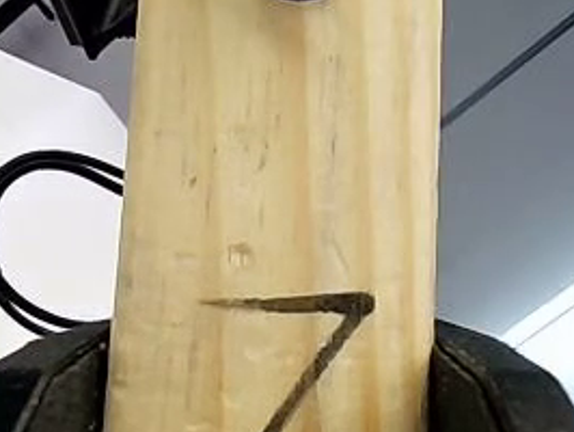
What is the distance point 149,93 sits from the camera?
8.9cm

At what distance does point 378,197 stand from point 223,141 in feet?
0.07

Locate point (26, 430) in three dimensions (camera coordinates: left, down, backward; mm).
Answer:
(26, 22, -64)

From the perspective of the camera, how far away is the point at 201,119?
0.290 feet

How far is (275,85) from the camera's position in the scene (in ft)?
0.29

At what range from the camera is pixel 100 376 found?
0.273 feet

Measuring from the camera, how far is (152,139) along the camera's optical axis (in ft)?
0.29

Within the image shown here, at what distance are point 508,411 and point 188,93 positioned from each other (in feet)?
0.18

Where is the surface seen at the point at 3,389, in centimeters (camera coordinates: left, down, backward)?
(3.1, 1.9, -7.0)

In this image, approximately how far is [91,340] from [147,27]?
43 millimetres

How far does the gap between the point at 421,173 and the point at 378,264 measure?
0.045 ft

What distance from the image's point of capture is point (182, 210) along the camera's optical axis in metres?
0.09

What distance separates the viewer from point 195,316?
3.23 inches

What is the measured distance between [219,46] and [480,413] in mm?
57

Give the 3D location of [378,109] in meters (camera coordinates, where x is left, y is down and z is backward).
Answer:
(-0.012, -0.014, -0.089)

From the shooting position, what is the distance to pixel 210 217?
8.5 centimetres

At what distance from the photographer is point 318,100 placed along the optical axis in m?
0.09
